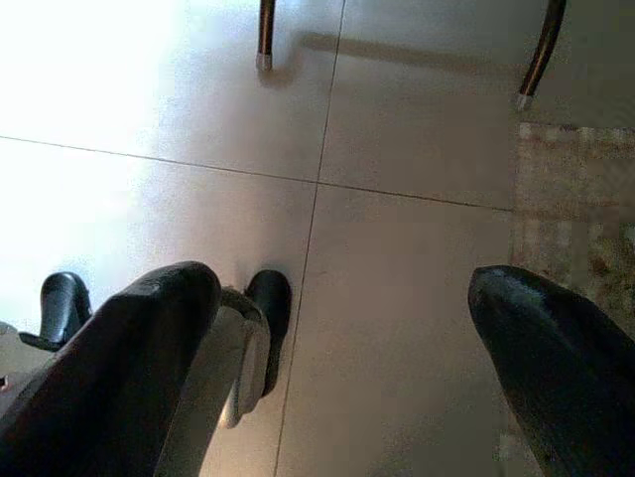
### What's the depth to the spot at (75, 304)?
0.605 m.

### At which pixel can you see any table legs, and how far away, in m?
(266, 36), 0.610 m

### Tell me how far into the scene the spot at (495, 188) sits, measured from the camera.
0.632 m.

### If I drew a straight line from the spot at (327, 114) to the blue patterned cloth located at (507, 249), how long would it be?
I can't see the blue patterned cloth here.

